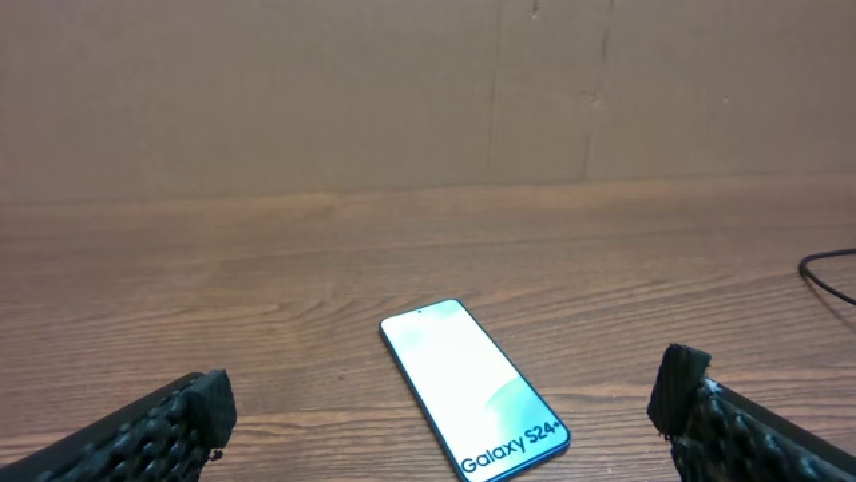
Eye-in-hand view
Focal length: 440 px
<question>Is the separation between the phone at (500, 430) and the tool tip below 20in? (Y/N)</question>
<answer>Y.</answer>
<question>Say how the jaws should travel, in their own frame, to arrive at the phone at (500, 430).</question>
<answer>1.8in to the right, 5.9in down, 4.7in forward.</answer>
